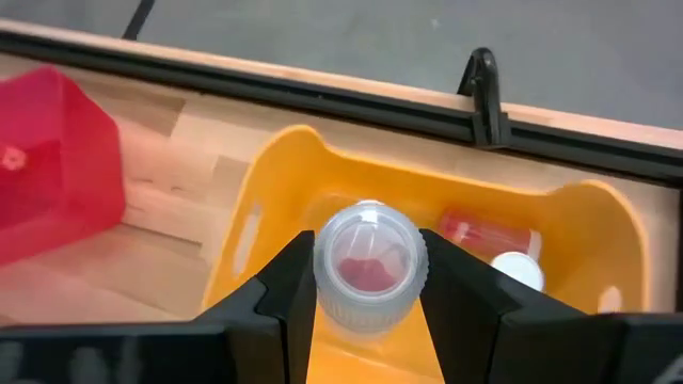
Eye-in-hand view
In terms of distance to the camera, which is greater: the point at (543, 57) or the point at (107, 205)?
the point at (543, 57)
What's the depth to the point at (159, 18)?
about 1.466 m
I'm wondering how far the point at (553, 68) is from the point at (159, 18).
about 1.538 m
How far away from the viewer does the point at (506, 269) sit?
about 0.181 m
Could you estimate how far the point at (553, 68) is from the camera?
about 1.131 m
distance camera the point at (282, 200)
about 0.237 m
